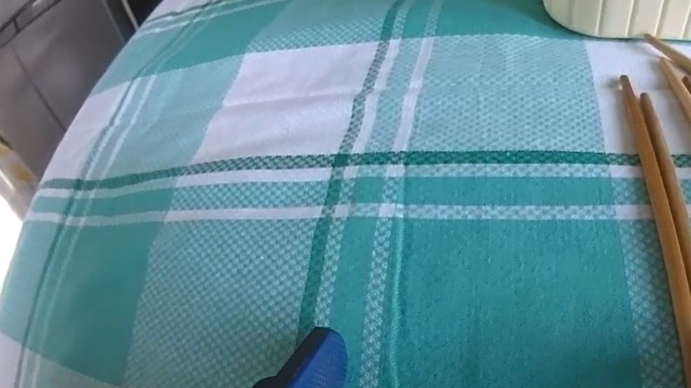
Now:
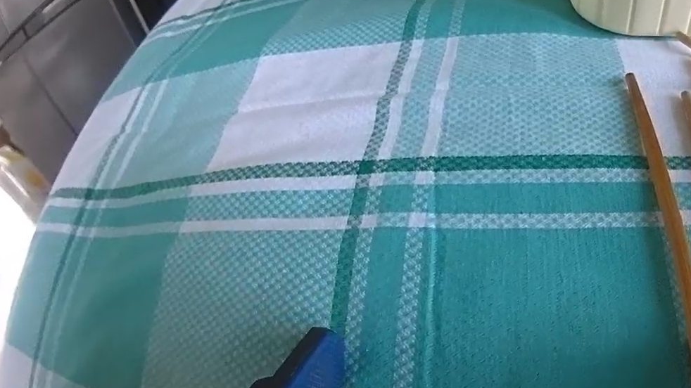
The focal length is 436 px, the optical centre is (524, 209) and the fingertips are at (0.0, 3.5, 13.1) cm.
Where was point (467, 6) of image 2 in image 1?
[444, 7]
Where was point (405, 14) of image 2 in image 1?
[384, 14]
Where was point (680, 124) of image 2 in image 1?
[641, 122]
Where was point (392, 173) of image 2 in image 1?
[365, 166]
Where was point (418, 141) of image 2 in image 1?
[390, 136]
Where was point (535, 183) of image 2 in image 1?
[499, 177]
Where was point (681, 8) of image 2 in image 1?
[649, 11]
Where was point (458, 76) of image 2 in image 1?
[431, 75]
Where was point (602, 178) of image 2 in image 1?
[564, 173]
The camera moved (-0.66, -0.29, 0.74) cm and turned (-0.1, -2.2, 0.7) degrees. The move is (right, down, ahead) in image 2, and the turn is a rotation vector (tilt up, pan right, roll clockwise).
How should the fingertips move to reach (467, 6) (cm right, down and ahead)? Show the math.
In image 1: (444, 7)
Lens distortion: too large to triangulate
Depth ~ 20.5 cm
Right of the camera ~ -2.9 cm
Down from the camera ~ -10.4 cm
From the fingertips = (right, down, depth) - fingertips = (-2.9, -10.4, 20.5) - (0.0, 3.5, 13.1) = (-2.9, -13.9, 7.4) cm
Is that point where the fingertips would close? no
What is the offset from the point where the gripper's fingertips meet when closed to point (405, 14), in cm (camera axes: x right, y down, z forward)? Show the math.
In image 1: (384, 14)
Lens distortion: too large to triangulate
Depth ~ 20.3 cm
Right of the camera ~ -6.1 cm
Down from the camera ~ -10.1 cm
From the fingertips = (right, down, depth) - fingertips = (-6.1, -10.1, 20.3) - (0.0, 3.5, 13.1) = (-6.1, -13.6, 7.2) cm
Is that point where the fingertips would close? no
